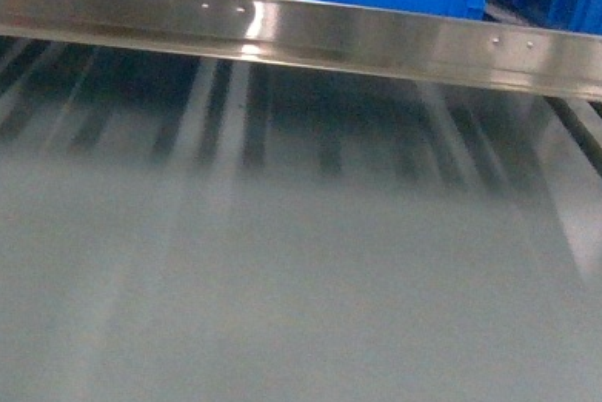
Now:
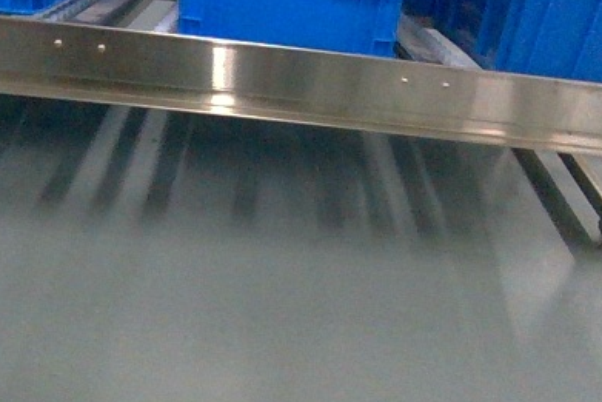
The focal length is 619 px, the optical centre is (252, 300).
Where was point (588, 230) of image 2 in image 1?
out of view
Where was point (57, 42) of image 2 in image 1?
[204, 6]
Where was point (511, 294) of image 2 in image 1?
[572, 236]
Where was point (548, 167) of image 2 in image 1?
[593, 131]
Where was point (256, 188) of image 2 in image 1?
[337, 146]
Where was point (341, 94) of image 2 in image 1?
[439, 53]
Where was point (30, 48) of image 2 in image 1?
[180, 11]
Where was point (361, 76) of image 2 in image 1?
[455, 36]
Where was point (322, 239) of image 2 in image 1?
[403, 188]
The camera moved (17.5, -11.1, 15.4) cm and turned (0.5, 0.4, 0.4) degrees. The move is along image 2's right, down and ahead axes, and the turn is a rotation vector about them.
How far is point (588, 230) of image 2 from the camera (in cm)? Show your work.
In image 1: out of view, so can't triangulate
Depth by eye ≈ 126.0 cm
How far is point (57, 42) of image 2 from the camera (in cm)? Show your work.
In image 1: (204, 6)
Lens distortion: small
Without the rotation = (204, 6) rotated by (-0.5, -0.4, -0.4) degrees = (198, 13)
Shift in x = 198 - 57 = 141 px
Pixels from centre = 198 - 252 = -54 px
Depth = (focal length · move right - pixels from centre · move ahead) / shift = (619 · 17.5 - (-54) · 15.4) / 141 = (10832.5 - (-831.6)) / 141 = 11664.1 / 141 = 82.7 cm
